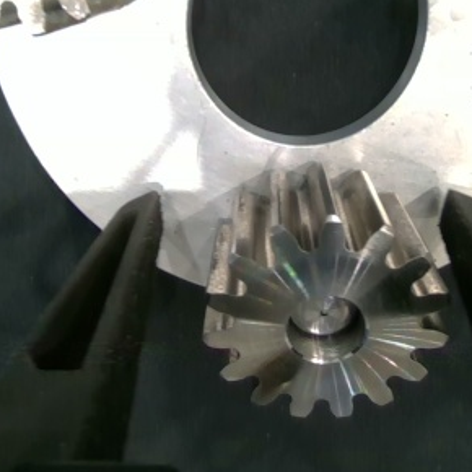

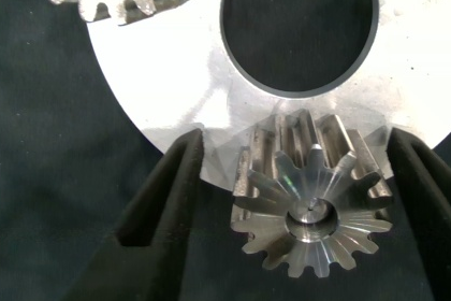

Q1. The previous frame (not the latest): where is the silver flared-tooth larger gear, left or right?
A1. right

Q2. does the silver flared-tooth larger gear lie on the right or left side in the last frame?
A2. right

